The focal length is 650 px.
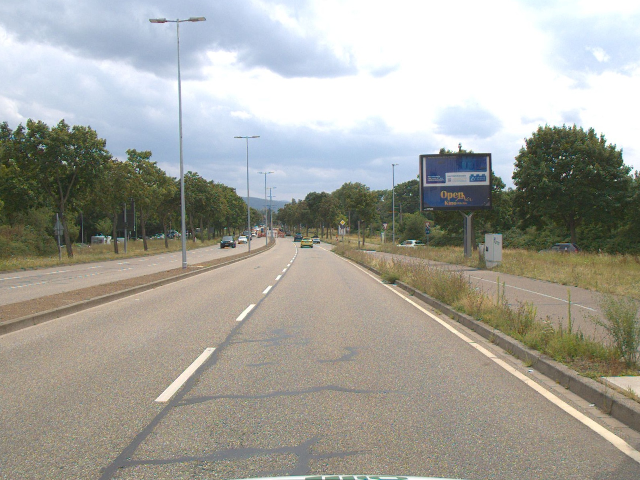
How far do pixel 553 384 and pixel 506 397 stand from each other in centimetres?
84

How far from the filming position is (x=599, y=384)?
246 inches

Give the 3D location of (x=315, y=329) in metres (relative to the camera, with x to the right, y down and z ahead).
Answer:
(-0.07, 1.41, 10.66)

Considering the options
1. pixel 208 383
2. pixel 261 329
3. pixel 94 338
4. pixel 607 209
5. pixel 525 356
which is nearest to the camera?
pixel 208 383

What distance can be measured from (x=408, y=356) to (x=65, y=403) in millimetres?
4242

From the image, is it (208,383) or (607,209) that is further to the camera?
(607,209)

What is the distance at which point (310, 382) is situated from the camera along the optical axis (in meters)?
6.91

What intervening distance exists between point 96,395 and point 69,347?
3060mm

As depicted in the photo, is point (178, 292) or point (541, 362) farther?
point (178, 292)

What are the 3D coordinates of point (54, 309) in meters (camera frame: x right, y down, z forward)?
(-4.87, 1.22, 11.88)

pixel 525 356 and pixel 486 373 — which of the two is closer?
pixel 486 373

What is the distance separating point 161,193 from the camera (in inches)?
2849

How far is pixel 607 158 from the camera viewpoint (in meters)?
59.1

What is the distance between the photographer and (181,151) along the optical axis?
27.5m

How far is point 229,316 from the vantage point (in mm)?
12280

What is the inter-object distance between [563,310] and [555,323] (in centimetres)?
205

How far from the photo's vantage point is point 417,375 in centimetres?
719

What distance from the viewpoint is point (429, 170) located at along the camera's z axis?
3377 cm

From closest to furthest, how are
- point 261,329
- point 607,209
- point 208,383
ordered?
1. point 208,383
2. point 261,329
3. point 607,209

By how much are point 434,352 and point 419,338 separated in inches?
46.0

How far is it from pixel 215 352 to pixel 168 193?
232 ft

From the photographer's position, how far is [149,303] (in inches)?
577

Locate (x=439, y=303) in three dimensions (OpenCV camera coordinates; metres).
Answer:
(2.67, 1.35, 14.39)
